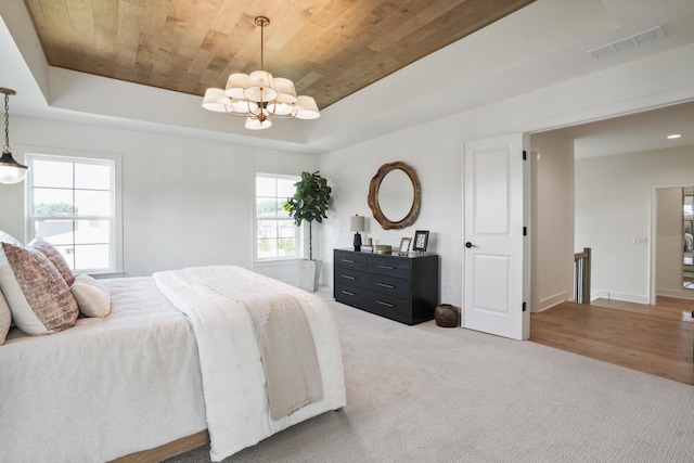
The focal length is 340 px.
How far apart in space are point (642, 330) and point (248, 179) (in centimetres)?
544

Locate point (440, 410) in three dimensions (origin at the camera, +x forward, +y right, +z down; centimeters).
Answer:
(215, 59, 113)

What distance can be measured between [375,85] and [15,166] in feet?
11.7

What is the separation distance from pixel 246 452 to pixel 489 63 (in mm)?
3319

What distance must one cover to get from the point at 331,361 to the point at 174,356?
33.6 inches

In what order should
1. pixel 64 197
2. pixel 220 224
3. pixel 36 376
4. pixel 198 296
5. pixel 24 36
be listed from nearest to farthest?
pixel 36 376 → pixel 198 296 → pixel 24 36 → pixel 64 197 → pixel 220 224

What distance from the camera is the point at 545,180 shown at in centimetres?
478

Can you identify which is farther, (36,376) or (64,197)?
(64,197)

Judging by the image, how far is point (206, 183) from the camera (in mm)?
5027

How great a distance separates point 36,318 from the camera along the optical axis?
1.57 m

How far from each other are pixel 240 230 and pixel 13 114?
2.88 meters

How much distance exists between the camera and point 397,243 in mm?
4781

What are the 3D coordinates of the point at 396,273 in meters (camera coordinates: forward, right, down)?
(4.04, 0.59, 0.50)

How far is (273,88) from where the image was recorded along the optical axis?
251 centimetres

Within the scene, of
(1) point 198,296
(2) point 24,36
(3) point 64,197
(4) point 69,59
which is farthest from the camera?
(3) point 64,197

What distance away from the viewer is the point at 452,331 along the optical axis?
3699 mm

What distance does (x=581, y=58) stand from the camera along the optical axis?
8.62ft

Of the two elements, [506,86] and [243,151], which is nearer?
[506,86]

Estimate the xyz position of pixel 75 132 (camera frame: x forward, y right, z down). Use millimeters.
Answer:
(4121, -3291, -1195)

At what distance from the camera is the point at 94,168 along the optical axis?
4309 millimetres

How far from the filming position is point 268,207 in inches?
225

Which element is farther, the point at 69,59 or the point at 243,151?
the point at 243,151

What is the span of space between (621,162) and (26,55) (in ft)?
26.3
